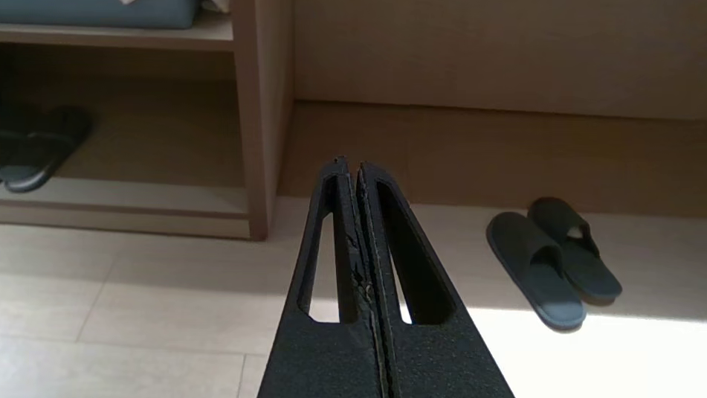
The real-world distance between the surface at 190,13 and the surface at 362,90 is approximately 0.69 meters.
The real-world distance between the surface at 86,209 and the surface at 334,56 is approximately 0.71 meters.
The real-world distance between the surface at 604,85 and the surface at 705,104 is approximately 0.28 meters.
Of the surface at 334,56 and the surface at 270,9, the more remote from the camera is the surface at 334,56.
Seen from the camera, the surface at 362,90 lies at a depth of 1.32 meters.
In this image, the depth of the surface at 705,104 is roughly 1.34 meters.
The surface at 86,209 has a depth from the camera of 0.91 meters.
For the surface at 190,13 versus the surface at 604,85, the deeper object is the surface at 604,85.
